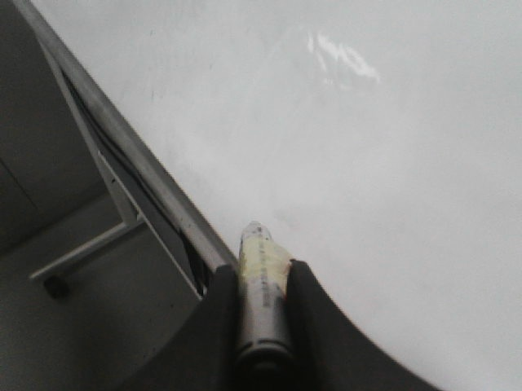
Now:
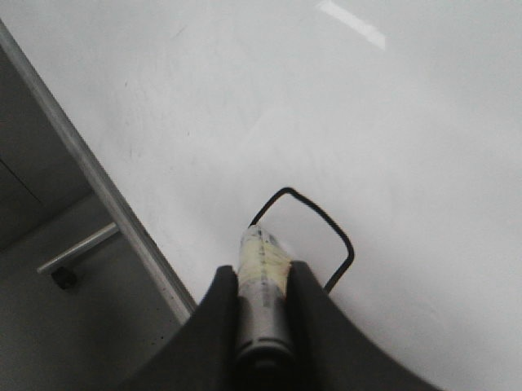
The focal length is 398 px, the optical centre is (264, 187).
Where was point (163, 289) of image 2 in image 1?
[181, 219]
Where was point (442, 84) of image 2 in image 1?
out of view
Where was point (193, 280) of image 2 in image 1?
[211, 204]
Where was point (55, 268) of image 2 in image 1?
[48, 275]
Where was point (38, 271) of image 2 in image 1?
[30, 278]
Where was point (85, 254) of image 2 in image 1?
[78, 263]
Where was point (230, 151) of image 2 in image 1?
[251, 74]
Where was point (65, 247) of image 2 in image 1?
[59, 256]
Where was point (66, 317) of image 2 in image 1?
[56, 326]
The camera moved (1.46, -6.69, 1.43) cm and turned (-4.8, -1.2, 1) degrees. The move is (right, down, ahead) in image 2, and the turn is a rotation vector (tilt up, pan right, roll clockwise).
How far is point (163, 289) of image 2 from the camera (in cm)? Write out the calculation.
Same point in image 1: (181, 219)
Lens distortion: small
With the camera's turn undone = (181, 219) rotated by (4.8, 1.2, -1) degrees = (190, 187)
Disparity in y = 187 - 289 = -102 px
Pixels from centre = 187 - 187 = 0 px
Depth = (focal length * move down - pixels from centre * move ahead) / disparity = (398 * (-6.69) - 0 * 1.43) / (-102) = (-2662.62 - 0) / (-102) = -2662.62 / (-102) = 26.1 cm
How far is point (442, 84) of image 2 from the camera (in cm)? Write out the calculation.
Same point in image 1: out of view, so can't triangulate
Estimated depth: about 14.4 cm
